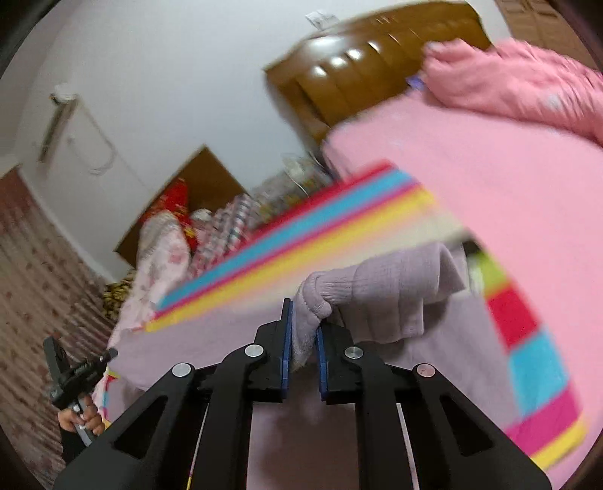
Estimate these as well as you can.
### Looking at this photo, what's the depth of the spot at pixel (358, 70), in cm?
105.3 cm.

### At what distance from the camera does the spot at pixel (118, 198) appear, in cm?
152.7 cm.

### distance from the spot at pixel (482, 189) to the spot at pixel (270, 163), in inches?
55.7 in.

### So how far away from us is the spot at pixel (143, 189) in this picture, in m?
1.530 m.

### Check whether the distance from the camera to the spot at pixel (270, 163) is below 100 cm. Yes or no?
No.

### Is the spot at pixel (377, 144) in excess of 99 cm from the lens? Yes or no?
No.

